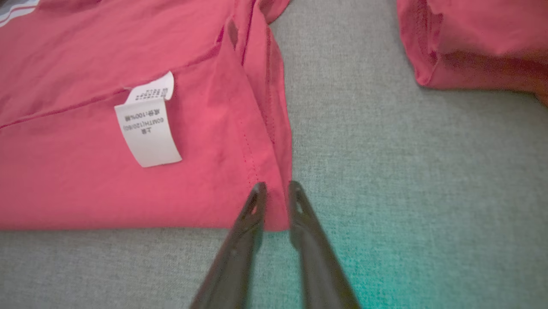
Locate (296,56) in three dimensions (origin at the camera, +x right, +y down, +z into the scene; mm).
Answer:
(15, -79, 144)

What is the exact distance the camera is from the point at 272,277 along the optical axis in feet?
0.324

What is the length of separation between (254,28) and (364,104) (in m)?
0.085

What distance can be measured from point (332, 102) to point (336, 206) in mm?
63

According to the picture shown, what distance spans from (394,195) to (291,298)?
0.230 feet

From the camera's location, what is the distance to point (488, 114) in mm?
115

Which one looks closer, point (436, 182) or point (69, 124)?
point (436, 182)

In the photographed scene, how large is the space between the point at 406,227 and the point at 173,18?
223mm

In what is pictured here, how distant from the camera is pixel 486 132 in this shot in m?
0.111

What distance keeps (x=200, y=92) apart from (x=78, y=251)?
0.373ft

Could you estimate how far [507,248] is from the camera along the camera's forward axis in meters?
0.091

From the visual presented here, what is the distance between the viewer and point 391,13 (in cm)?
15.4

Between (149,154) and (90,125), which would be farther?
(90,125)

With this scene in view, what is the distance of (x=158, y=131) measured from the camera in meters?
0.105

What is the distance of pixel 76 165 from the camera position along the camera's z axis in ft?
0.396

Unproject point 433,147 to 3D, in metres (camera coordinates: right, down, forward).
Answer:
(0.085, -0.013, 0.111)

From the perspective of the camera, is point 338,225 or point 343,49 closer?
point 338,225

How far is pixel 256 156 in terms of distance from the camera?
0.348ft

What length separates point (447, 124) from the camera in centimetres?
11.5

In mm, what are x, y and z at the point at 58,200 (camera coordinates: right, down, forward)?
(-121, 16, 113)

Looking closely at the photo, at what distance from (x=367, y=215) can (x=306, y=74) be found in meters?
0.094
